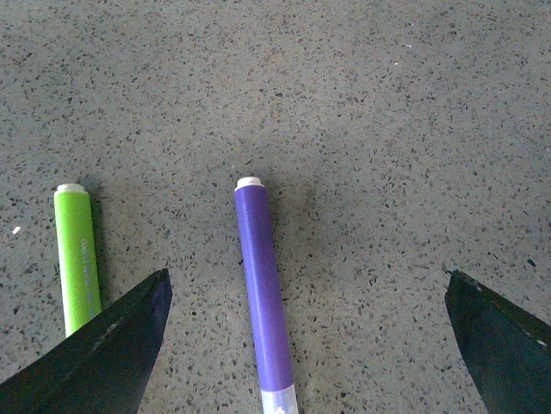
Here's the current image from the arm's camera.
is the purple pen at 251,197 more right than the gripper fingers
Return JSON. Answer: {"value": false}
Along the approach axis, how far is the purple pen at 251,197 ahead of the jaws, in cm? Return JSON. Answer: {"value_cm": 6.7}
